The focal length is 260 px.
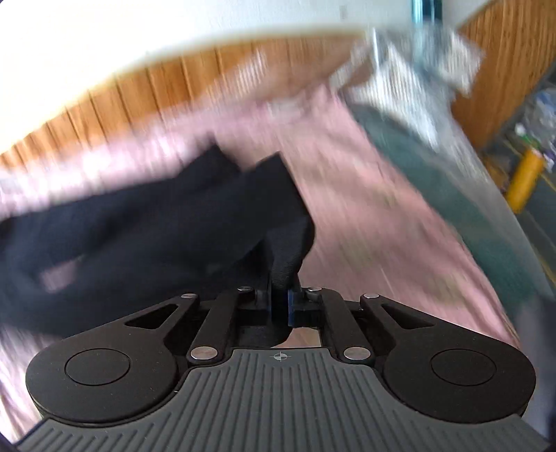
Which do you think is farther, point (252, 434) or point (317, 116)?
point (317, 116)

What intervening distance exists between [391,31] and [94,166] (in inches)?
37.92

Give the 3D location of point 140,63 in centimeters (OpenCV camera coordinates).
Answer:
(-37.1, -41.4, 49.6)

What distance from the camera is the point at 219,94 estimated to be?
0.609 metres

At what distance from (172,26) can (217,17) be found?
0.372 feet

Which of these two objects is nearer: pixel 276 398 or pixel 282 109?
pixel 276 398

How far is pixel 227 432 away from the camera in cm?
3.5

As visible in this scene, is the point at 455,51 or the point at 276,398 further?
the point at 455,51

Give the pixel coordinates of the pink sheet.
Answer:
(365, 209)

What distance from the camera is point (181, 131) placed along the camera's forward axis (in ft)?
2.127

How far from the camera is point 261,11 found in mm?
477

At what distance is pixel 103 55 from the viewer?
1.447ft

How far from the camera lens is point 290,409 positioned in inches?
1.63

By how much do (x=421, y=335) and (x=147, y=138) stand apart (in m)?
0.778

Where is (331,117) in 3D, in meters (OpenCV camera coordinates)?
(0.125, -0.287, 0.647)

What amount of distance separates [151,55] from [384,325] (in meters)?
0.724

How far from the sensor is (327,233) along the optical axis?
0.412 metres

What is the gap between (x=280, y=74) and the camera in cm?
59.1
